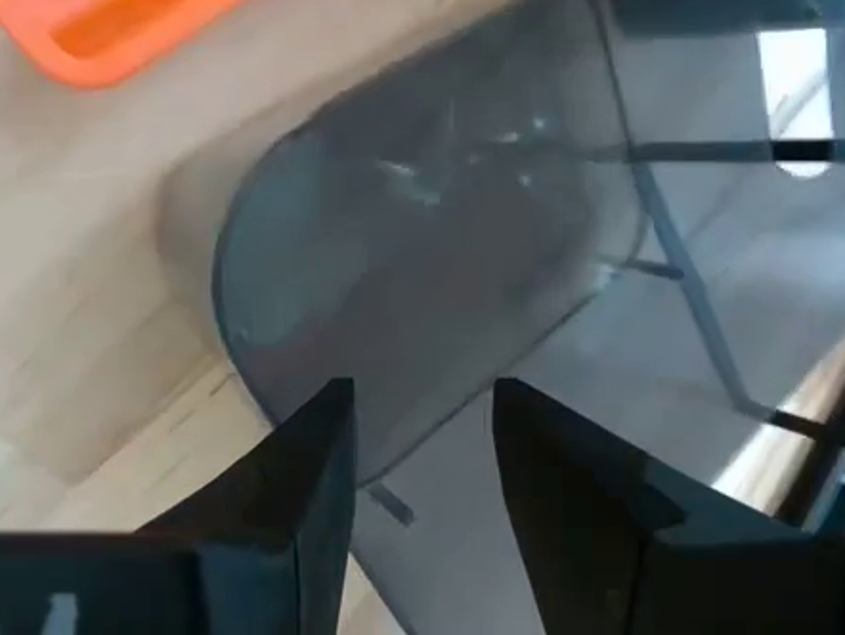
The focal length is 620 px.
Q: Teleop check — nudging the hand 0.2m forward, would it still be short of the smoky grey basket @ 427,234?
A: No.
